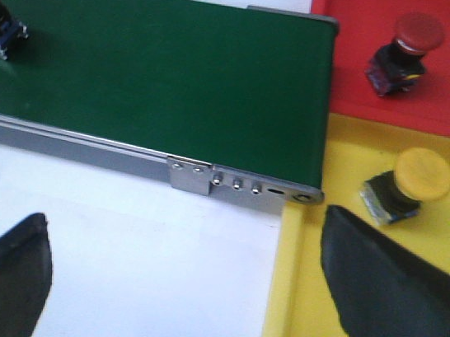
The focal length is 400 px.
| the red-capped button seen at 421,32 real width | 3.7cm |
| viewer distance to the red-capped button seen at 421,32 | 33.2cm |
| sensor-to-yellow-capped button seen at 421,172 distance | 28.1cm |
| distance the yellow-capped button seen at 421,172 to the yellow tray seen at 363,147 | 8.7cm |
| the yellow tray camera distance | 36.7cm |
